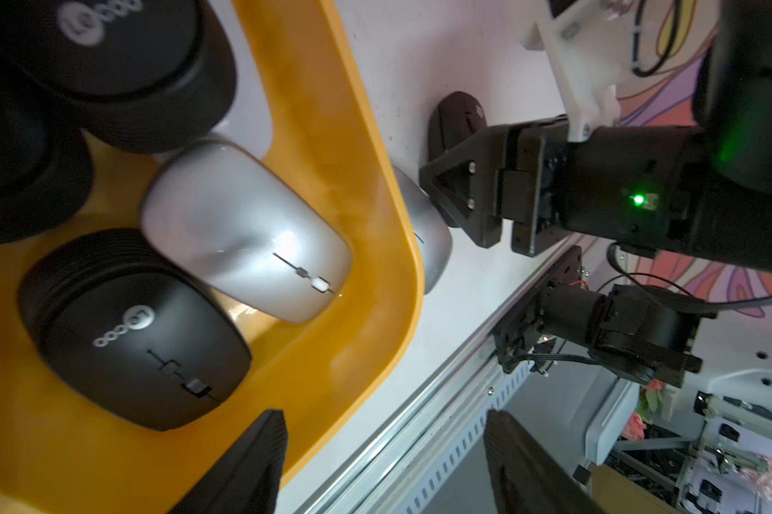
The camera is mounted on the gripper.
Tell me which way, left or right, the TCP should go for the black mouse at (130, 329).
left

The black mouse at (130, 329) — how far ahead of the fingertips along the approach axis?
3.3 cm

